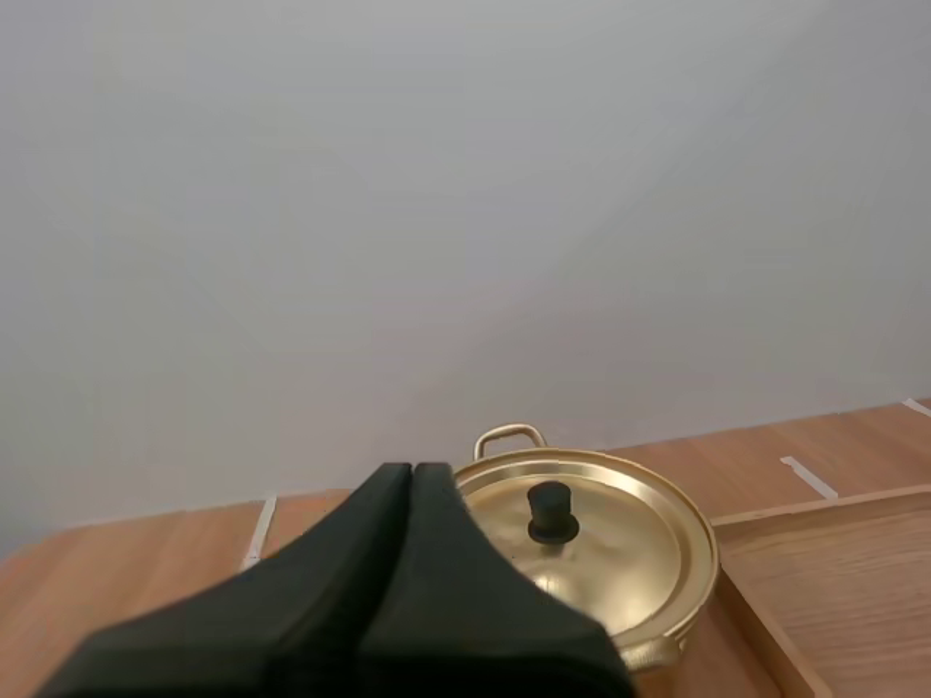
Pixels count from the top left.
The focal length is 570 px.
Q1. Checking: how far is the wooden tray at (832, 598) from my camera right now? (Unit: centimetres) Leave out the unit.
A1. 32.9

